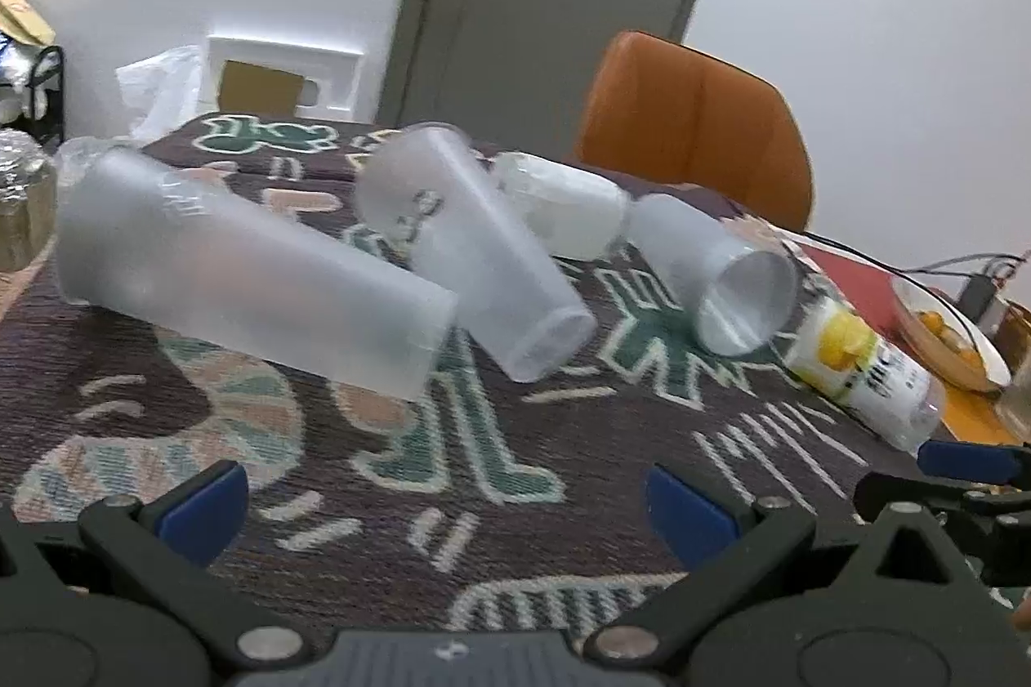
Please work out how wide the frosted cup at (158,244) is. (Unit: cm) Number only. 6.5
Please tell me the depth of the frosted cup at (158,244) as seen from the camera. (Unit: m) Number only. 0.242
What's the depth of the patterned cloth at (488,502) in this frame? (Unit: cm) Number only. 24.9
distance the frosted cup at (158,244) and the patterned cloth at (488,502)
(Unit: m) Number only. 0.181
